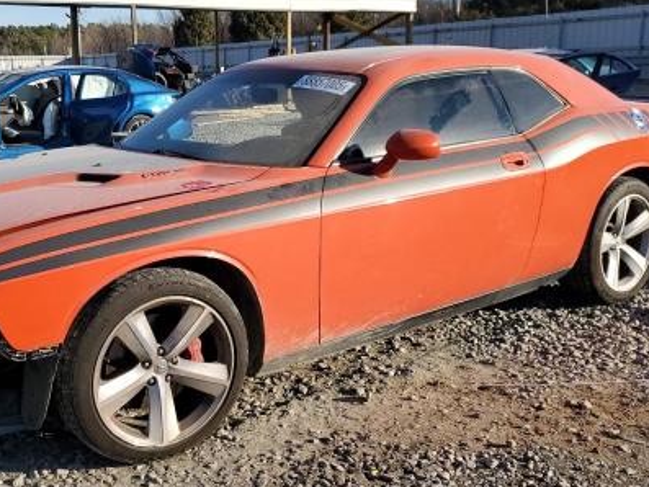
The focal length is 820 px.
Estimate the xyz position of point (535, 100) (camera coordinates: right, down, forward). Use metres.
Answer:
(1.15, -0.78, 4.64)

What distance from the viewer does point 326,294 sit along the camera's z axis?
3.56 metres

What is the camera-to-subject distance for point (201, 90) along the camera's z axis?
4.66 meters

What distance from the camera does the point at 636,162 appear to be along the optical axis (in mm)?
5030

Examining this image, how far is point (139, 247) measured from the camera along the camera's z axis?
9.87 ft

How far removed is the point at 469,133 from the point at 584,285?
1328 millimetres

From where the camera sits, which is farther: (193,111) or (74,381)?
(193,111)

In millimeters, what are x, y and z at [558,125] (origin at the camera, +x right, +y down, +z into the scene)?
(1266, -645, 4617)

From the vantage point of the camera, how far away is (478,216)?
4.11m

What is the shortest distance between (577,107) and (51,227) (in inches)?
124

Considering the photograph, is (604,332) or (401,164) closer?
(401,164)

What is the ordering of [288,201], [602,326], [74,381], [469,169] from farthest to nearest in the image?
[602,326], [469,169], [288,201], [74,381]

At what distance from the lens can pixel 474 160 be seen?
13.5 ft

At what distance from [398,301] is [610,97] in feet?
7.26

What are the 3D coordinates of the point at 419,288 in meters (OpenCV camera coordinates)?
(0.44, 0.21, 3.93)

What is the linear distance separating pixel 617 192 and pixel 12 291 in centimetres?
354

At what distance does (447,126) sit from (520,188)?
502 mm

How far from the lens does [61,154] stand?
14.1 feet

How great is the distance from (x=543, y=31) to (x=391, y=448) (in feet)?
108

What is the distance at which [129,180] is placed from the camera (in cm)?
349

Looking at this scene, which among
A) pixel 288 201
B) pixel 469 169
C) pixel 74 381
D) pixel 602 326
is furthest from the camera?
pixel 602 326

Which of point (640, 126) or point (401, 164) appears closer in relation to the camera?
point (401, 164)

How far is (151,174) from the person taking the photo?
360 centimetres
